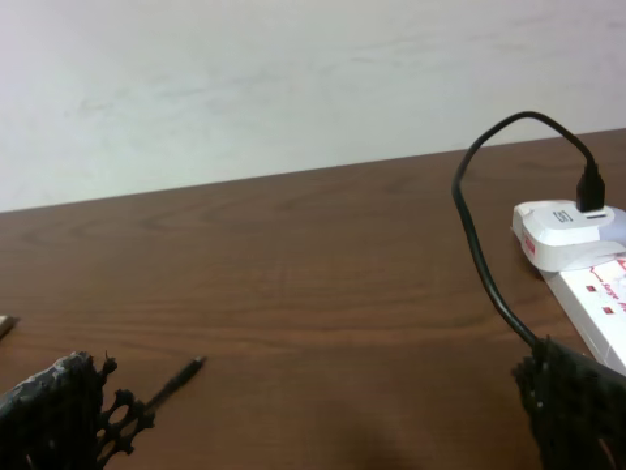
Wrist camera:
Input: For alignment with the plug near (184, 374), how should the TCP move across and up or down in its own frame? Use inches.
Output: Move the gripper 3.6 in to the left and 6.4 in down.
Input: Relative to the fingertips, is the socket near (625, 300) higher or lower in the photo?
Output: The socket near (625, 300) is higher in the photo.
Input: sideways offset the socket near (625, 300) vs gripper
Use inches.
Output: It's 8.2 in to the right.
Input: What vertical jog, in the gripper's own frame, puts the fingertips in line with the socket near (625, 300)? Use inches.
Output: It's 3.2 in down.
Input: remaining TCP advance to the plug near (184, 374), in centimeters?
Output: 17.7 cm.
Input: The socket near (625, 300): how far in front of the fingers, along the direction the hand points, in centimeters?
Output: 15.6 cm forward.
